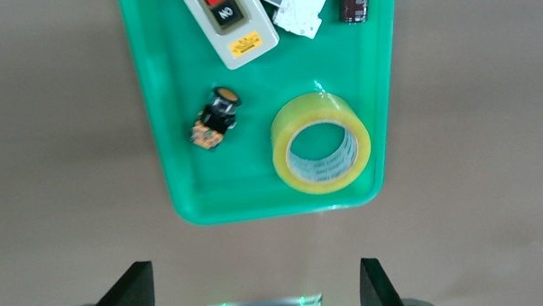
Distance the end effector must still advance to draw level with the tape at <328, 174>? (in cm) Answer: 25.3 cm
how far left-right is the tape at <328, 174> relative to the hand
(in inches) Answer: 2.6 in to the right
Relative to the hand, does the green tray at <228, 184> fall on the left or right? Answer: left
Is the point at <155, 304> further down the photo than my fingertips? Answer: yes
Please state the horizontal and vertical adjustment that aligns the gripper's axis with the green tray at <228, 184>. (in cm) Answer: 5.7 cm to the left, 2.8 cm down
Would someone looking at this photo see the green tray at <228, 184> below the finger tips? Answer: no
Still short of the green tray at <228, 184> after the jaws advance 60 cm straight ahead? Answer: no
